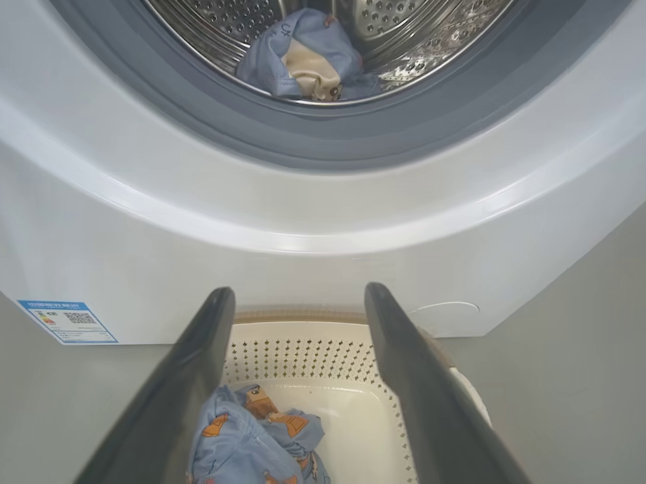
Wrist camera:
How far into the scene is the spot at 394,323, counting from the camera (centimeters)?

8.6 cm

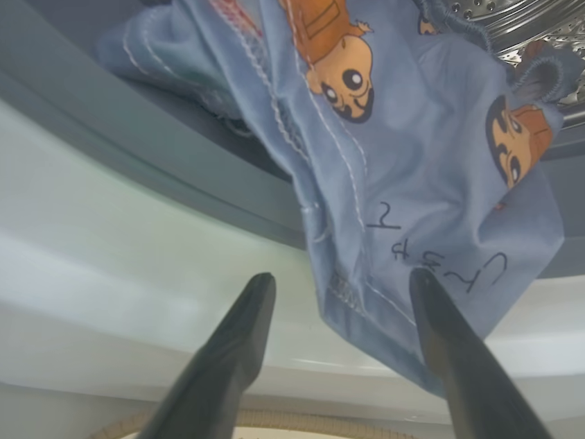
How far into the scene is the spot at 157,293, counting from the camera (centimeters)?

15.5 cm

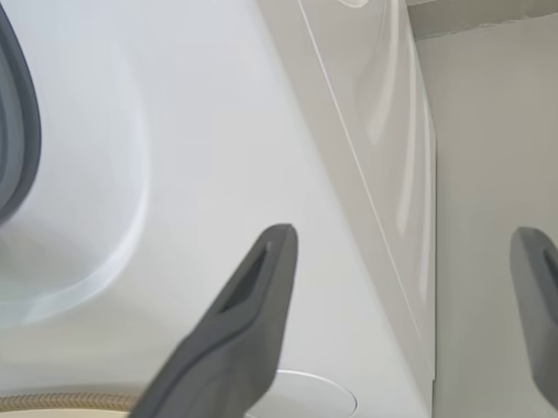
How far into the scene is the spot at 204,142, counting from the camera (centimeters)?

27.0 cm

